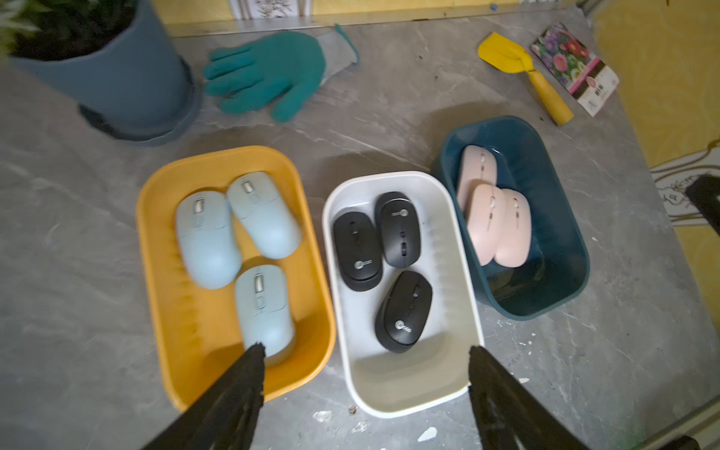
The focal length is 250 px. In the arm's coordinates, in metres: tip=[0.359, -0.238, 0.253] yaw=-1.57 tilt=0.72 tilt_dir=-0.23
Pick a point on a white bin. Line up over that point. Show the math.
White bin: at (396, 385)
Where the gripper would land: (329, 308)
Offset right in the picture ≈ 0.087 m
Offset up in the picture ≈ -0.090 m
Picture right, in the arm's axes = (cos(yaw), sin(yaw)) = (cos(-1.57), sin(-1.57)) = (0.001, -1.000)
Picture up, in the arm's axes = (-sin(yaw), cos(yaw)) = (1.000, 0.001)
Move = offset right × picture right + offset up × picture up = 0.087 × (0.001, -1.000) + (-0.090) × (1.000, 0.001) = (-0.090, -0.087) m
Goal = tip + move = (0.359, -0.238) + (-0.090, -0.087) = (0.269, -0.325) m
Distance to move = √((-0.090)² + (-0.087)²) = 0.125 m
Already lined up (within 0.02 m)? 0.125 ≥ 0.02, so no
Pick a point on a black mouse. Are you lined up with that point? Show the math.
Black mouse: at (403, 311)
Where the gripper would land: (329, 308)
Offset right in the picture ≈ 0.096 m
Offset up in the picture ≈ -0.009 m
Picture right, in the arm's axes = (cos(yaw), sin(yaw)) = (cos(-1.57), sin(-1.57)) = (0.001, -1.000)
Picture up, in the arm's axes = (-sin(yaw), cos(yaw)) = (1.000, 0.001)
Move = offset right × picture right + offset up × picture up = 0.096 × (0.001, -1.000) + (-0.009) × (1.000, 0.001) = (-0.009, -0.096) m
Goal = tip + move = (0.359, -0.238) + (-0.009, -0.096) = (0.350, -0.334) m
Distance to move = √((-0.009)² + (-0.096)²) = 0.096 m
Lined up (within 0.02 m)? 0.096 ≥ 0.02, so no
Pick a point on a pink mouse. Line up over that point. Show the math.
Pink mouse: at (513, 246)
Where the gripper would land: (329, 308)
Offset right in the picture ≈ 0.268 m
Offset up in the picture ≈ 0.073 m
Picture right, in the arm's axes = (cos(yaw), sin(yaw)) = (cos(-1.57), sin(-1.57)) = (0.001, -1.000)
Picture up, in the arm's axes = (-sin(yaw), cos(yaw)) = (1.000, 0.001)
Move = offset right × picture right + offset up × picture up = 0.268 × (0.001, -1.000) + 0.073 × (1.000, 0.001) = (0.073, -0.268) m
Goal = tip + move = (0.359, -0.238) + (0.073, -0.268) = (0.432, -0.506) m
Distance to move = √(0.073² + (-0.268)²) = 0.278 m
Already lined up (within 0.02 m)? 0.278 ≥ 0.02, so no
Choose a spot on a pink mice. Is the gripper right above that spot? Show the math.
Pink mice: at (478, 164)
Where the gripper would land: (329, 308)
Offset right in the picture ≈ 0.222 m
Offset up in the picture ≈ 0.187 m
Picture right, in the arm's axes = (cos(yaw), sin(yaw)) = (cos(-1.57), sin(-1.57)) = (0.001, -1.000)
Picture up, in the arm's axes = (-sin(yaw), cos(yaw)) = (1.000, 0.001)
Move = offset right × picture right + offset up × picture up = 0.222 × (0.001, -1.000) + 0.187 × (1.000, 0.001) = (0.187, -0.222) m
Goal = tip + move = (0.359, -0.238) + (0.187, -0.222) = (0.546, -0.460) m
Distance to move = √(0.187² + (-0.222)²) = 0.290 m
Lined up (within 0.02 m)? 0.290 ≥ 0.02, so no
